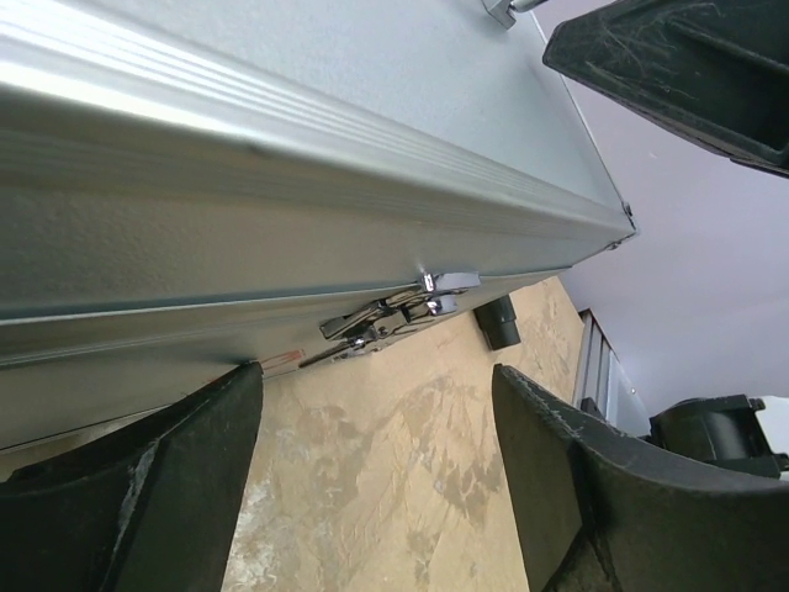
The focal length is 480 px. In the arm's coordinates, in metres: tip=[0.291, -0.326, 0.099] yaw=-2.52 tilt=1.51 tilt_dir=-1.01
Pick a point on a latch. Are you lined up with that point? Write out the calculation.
Latch: at (363, 332)
Spot straight below the gripper: (223, 449)
Error right in the picture ≈ -0.005 m (measured parallel to the ground, though from here the point appears right of the landing spot)
Error up in the picture ≈ 0.016 m
Picture right, in the arm's axes = (cos(yaw), sin(yaw)) = (cos(-2.52), sin(-2.52)) = (-0.813, -0.582)
Picture up, in the arm's axes = (-sin(yaw), cos(yaw)) = (0.582, -0.813)
Move = error right × picture right + error up × picture up = -0.005 × (-0.813, -0.582) + 0.016 × (0.582, -0.813) = (0.013, -0.010) m
Target = tip + move = (0.291, -0.326) + (0.013, -0.010) = (0.304, -0.336) m
Distance to move = √(0.013² + (-0.010)²) = 0.016 m
Lined up (within 0.02 m)? 0.016 < 0.02, so yes
